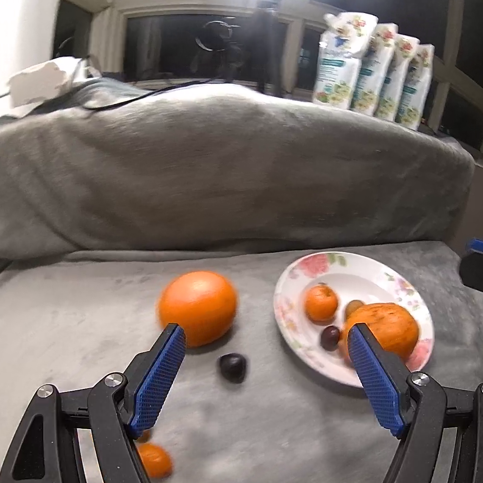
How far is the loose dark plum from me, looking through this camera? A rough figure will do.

20 cm

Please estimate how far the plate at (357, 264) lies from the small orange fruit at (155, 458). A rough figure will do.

30 cm

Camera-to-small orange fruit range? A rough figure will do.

13 cm

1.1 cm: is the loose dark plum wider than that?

yes

